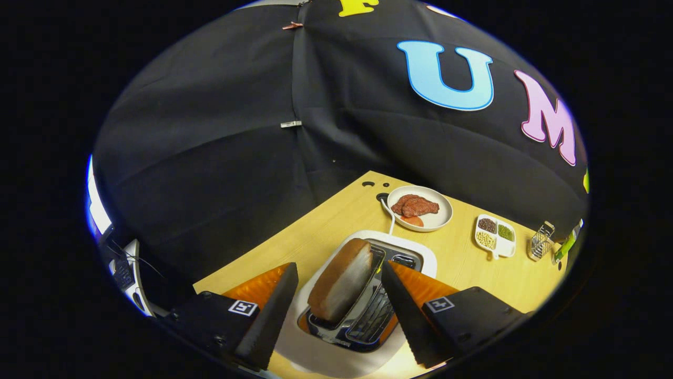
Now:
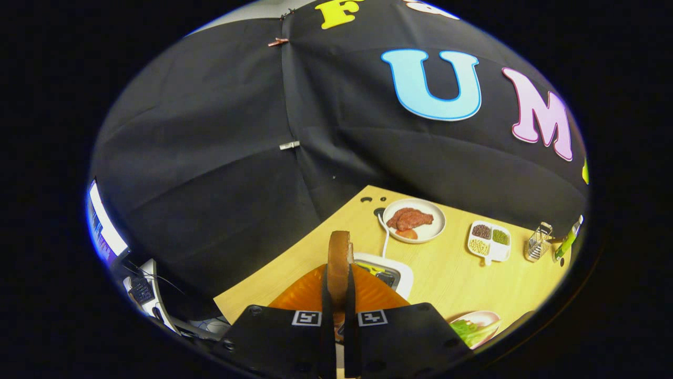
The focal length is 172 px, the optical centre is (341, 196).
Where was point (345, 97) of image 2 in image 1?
[356, 80]
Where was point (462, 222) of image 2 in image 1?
[468, 215]
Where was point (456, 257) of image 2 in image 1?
[463, 249]
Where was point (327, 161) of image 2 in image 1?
[329, 144]
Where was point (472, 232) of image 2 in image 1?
[478, 225]
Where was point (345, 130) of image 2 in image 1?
[352, 113]
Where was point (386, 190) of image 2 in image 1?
[388, 176]
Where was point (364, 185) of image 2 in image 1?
[365, 170]
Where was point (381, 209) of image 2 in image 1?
[385, 195]
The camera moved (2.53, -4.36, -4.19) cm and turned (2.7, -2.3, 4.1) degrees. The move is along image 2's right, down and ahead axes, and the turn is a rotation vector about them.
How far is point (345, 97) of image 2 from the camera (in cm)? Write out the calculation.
Same point in image 1: (356, 80)
Lens distortion: too large to triangulate
Depth ≈ 59.9 cm
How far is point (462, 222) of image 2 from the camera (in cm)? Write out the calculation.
Same point in image 1: (468, 215)
Lens distortion: too large to triangulate
Depth ≈ 47.9 cm
